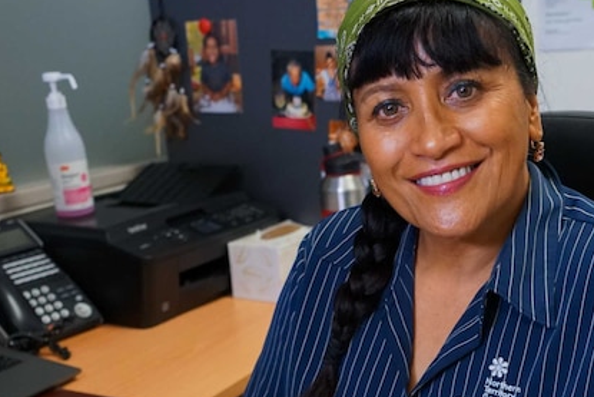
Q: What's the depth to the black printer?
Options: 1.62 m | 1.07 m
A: 1.62 m
